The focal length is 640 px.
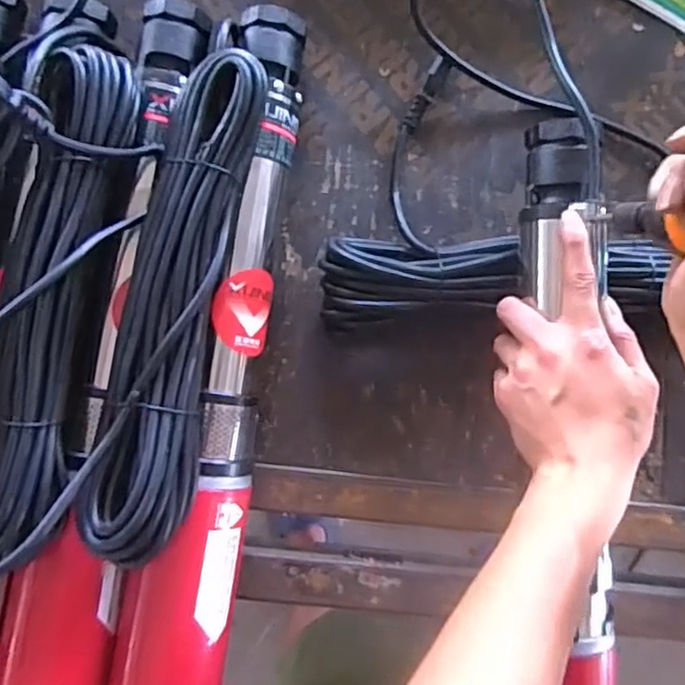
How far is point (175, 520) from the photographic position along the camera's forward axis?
41.9 cm

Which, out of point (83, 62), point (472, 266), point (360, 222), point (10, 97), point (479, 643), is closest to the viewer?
point (479, 643)

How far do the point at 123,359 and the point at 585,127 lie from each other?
1.162 feet

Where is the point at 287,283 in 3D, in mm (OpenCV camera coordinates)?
(-47, -54, 540)

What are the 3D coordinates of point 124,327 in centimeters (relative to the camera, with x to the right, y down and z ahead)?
(-14.6, -1.3, 43.4)

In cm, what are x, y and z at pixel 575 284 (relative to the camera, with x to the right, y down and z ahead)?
(15.7, -4.2, 42.9)

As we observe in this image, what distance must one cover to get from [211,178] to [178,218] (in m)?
0.035

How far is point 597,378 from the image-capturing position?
1.359 feet

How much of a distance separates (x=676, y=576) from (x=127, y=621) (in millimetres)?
437

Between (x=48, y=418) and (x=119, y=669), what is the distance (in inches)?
7.13

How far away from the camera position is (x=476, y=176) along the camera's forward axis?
0.547 meters

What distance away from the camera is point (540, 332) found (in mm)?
438

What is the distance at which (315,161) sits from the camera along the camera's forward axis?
541 millimetres

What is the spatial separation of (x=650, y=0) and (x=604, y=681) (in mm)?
565

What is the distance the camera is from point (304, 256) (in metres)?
0.542

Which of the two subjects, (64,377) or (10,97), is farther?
(64,377)

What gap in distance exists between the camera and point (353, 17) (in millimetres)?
550

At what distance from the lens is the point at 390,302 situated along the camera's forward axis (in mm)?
511

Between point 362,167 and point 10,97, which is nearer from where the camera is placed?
point 10,97

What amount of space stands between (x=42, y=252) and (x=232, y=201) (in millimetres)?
129

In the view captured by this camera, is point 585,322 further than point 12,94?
Yes

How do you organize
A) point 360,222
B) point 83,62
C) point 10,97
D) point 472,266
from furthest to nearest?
point 360,222, point 472,266, point 83,62, point 10,97

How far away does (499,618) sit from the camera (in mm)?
326
